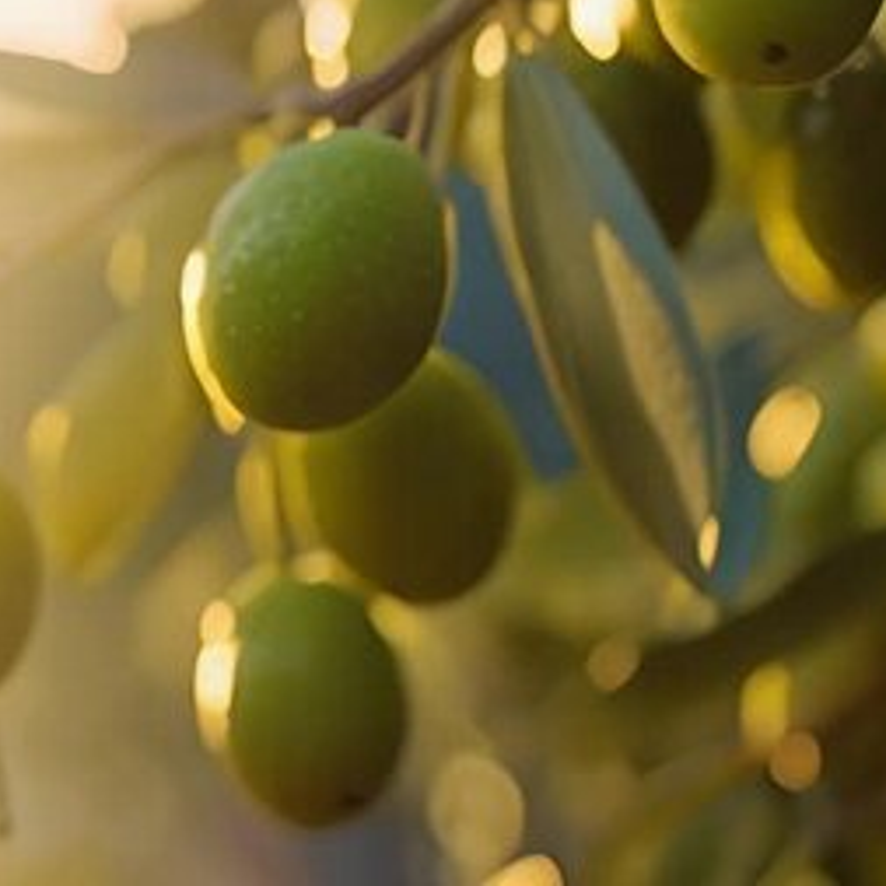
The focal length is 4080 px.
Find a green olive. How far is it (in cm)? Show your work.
Location: (323, 281)
Edges: (257, 418), (390, 138)
Size in pixels = sqrt((390 - 257)^2 + (418 - 138)^2) = 310 px
Physical size: about 2.3 cm
Distance from the camera = focal length * physical size / size in pixels = 4080 * 2.3 / 310 = 30.3 cm
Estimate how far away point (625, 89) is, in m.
0.341
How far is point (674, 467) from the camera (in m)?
0.302
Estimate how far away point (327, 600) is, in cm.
34.7
